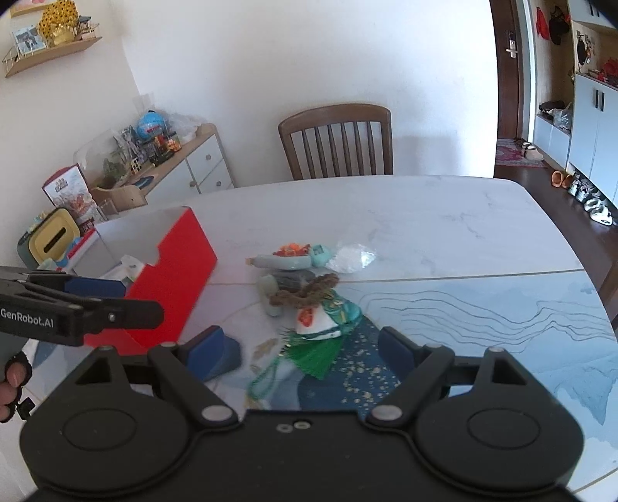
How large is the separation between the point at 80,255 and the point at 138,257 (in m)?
0.127

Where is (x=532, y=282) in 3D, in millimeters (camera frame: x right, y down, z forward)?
(306, 25, 295)

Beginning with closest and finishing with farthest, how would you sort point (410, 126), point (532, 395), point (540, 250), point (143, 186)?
point (532, 395) → point (540, 250) → point (143, 186) → point (410, 126)

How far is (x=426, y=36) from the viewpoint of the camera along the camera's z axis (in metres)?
0.786

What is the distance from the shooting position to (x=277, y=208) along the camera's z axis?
0.556 meters

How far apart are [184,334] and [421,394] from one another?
36.3cm

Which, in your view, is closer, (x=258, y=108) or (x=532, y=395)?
(x=532, y=395)

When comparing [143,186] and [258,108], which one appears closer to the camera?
[143,186]

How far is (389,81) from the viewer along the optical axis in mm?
961

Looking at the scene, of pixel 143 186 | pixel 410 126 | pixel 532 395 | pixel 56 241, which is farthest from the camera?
pixel 410 126

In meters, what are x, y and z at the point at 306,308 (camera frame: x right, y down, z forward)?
(0.003, 0.048, 0.306)

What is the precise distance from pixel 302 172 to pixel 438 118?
2.152 ft

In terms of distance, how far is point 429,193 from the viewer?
1.603 feet

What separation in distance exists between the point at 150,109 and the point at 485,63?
5.055 ft

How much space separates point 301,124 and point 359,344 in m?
0.997

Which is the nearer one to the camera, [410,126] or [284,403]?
[284,403]

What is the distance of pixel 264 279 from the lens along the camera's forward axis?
0.342m

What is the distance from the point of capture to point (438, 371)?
0.074 metres

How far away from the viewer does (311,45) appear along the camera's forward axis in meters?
0.901

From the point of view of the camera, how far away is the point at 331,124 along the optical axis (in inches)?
42.90

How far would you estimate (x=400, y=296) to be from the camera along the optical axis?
0.338 meters

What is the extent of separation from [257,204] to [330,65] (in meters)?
0.794

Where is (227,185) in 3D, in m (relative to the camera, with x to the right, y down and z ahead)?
(-0.363, -0.375, 1.309)
